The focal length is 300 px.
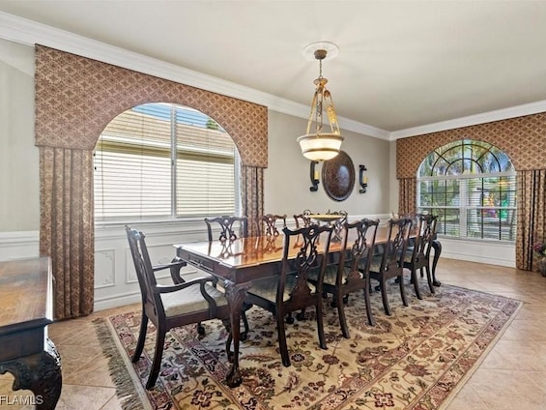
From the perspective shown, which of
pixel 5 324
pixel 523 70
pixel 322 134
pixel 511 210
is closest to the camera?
pixel 5 324

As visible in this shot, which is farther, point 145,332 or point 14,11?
point 14,11

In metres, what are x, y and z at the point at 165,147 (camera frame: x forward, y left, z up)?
(3.69, 1.31, 0.70)

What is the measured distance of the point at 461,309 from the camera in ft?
10.0

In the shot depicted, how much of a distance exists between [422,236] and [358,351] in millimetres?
1885

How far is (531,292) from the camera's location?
11.7ft

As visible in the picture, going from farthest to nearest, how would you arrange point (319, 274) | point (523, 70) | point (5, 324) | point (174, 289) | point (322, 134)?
1. point (523, 70)
2. point (322, 134)
3. point (319, 274)
4. point (174, 289)
5. point (5, 324)

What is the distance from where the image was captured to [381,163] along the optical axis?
647cm

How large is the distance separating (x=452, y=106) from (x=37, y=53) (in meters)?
5.50

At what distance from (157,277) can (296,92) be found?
3109 millimetres

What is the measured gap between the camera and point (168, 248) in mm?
3628

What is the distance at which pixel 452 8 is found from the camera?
7.68ft

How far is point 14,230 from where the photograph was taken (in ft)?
9.04

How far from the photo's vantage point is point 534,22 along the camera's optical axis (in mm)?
2496

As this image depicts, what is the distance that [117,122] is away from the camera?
11.0ft

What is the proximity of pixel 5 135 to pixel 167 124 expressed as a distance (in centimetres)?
149

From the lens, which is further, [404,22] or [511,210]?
[511,210]

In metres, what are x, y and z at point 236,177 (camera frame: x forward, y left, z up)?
(4.26, 0.52, 0.39)

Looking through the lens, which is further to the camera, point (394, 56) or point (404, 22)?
point (394, 56)

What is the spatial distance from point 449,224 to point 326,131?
3.17m

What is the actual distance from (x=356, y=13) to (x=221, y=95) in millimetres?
2073

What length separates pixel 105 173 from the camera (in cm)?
330

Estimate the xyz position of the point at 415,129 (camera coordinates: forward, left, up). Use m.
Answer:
(6.15, -3.02, 1.61)
